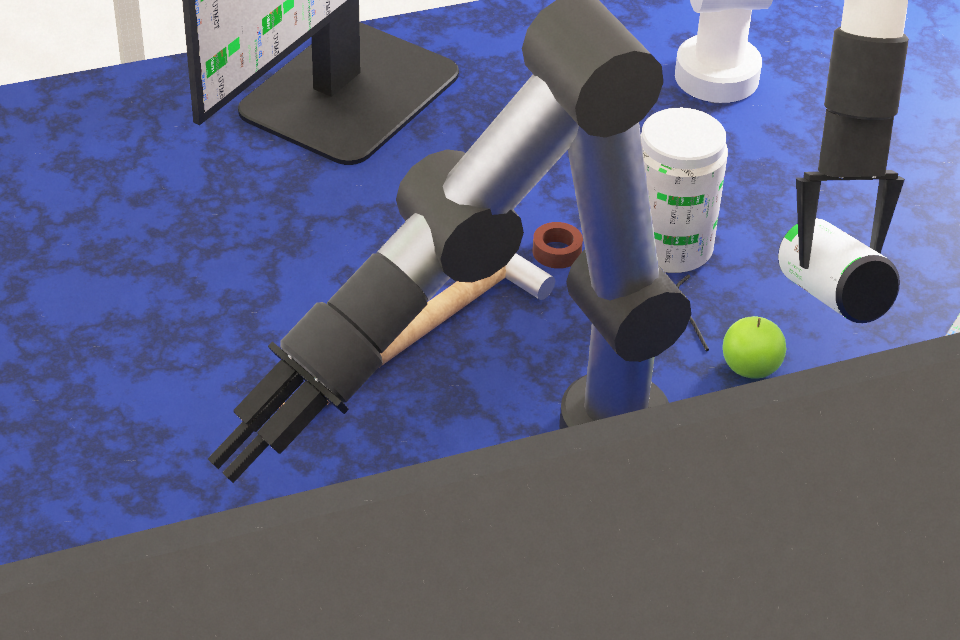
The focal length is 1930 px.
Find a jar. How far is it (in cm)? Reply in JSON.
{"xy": [684, 184], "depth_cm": 187.6}
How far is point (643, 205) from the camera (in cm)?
157.4
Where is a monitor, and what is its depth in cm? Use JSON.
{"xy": [318, 85], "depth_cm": 214.5}
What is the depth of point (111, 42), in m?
3.680
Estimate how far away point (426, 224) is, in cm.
158.4
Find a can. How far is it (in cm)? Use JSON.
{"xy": [842, 273], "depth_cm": 175.4}
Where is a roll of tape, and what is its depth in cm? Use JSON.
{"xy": [557, 235], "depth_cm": 198.7}
